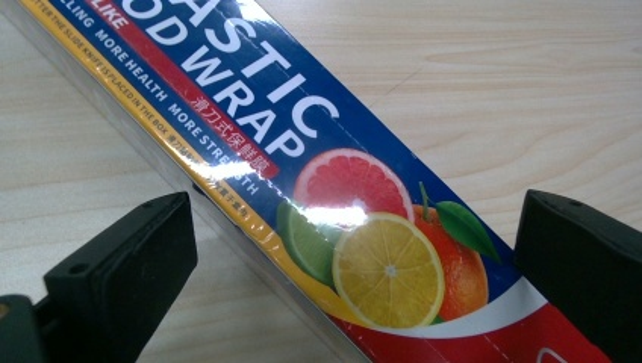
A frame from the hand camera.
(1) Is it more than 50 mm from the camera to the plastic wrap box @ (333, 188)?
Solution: yes
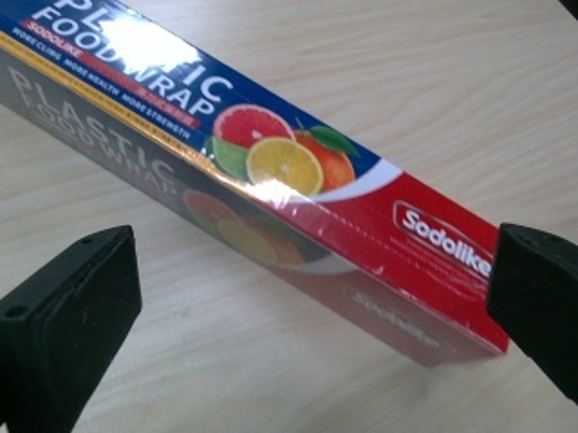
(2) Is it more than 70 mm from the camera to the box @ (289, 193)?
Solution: yes
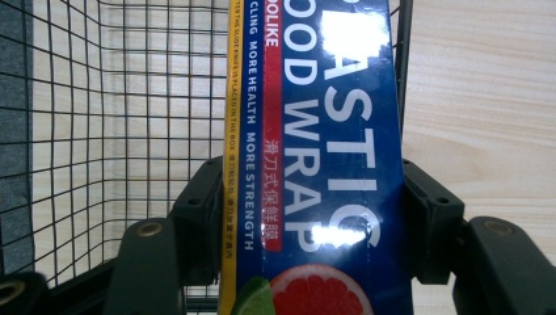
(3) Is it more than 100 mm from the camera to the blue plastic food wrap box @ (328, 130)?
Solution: no
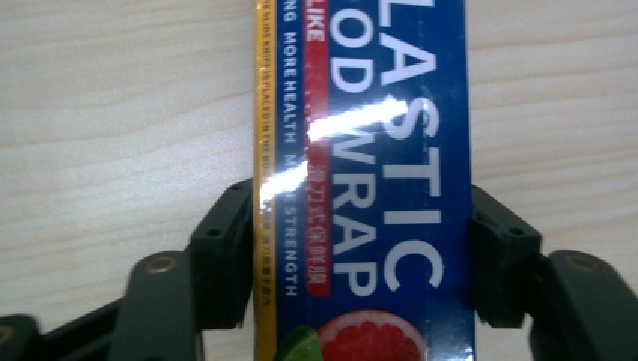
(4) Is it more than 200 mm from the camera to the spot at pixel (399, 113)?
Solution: no
